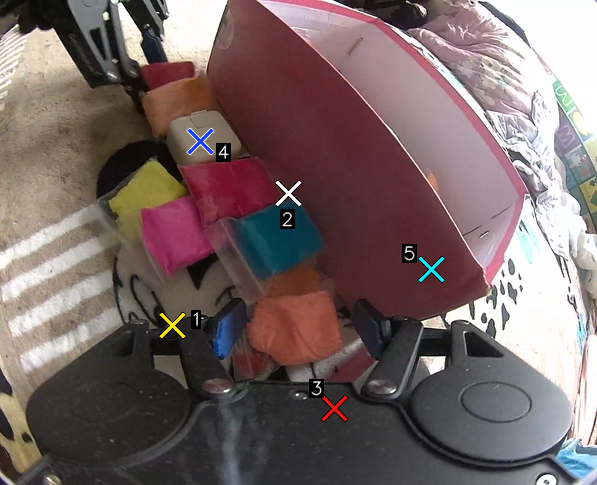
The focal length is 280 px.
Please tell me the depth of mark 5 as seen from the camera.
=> 12.6 centimeters
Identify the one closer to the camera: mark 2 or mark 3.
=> Mark 3
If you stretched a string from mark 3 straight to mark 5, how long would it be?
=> 9.8 centimeters
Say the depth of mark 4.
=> 17.0 centimeters
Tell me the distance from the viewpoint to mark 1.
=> 14.1 centimeters
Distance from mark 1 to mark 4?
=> 12.0 centimeters
